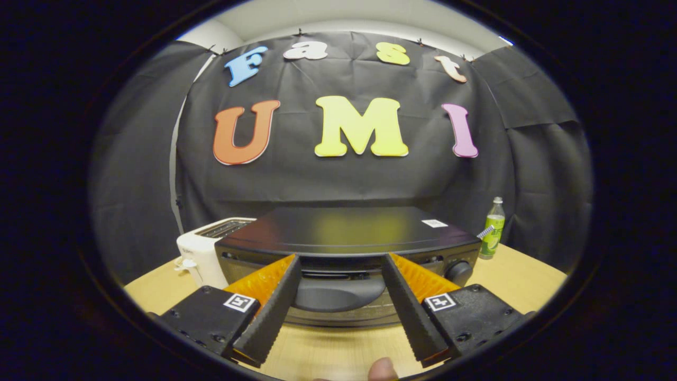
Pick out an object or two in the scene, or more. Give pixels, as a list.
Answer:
- wooden table (519, 280)

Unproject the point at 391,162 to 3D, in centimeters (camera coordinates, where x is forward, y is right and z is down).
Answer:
(58.1, 17.0, -12.6)

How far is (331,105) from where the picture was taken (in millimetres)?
590

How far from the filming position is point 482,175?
58.9 centimetres

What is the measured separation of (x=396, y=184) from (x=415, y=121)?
12.79 inches

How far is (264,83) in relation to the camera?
0.56m

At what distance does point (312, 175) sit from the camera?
565 millimetres

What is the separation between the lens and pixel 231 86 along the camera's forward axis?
0.54 meters

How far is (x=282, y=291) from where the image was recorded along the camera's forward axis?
0.09m

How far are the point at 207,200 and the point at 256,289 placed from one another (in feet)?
2.17

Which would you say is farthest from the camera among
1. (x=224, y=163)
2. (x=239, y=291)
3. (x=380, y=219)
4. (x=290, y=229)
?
(x=224, y=163)

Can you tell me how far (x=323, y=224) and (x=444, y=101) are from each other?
2.716ft

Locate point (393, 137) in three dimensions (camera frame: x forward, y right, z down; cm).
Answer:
(59.0, 19.0, -24.3)

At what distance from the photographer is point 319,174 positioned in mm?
567

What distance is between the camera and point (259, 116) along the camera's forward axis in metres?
0.56

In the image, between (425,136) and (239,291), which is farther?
(425,136)

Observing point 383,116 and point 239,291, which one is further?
point 383,116

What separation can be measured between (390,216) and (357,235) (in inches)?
4.28
